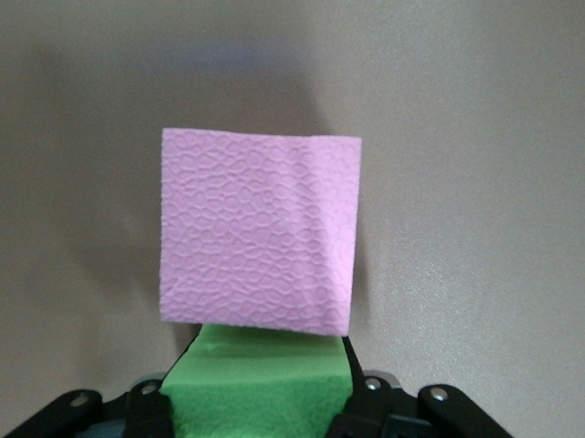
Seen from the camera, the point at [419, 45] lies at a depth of 157 mm.
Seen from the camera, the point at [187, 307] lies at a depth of 110 mm.
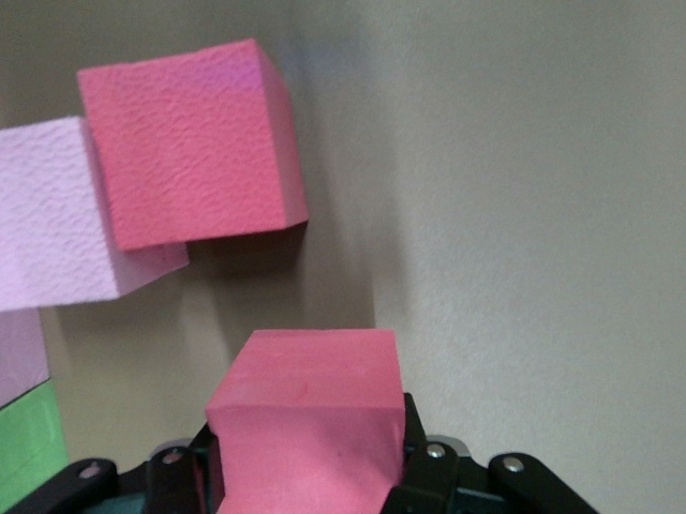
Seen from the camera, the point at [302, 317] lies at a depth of 204 mm.
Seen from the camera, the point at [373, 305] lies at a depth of 201 mm.
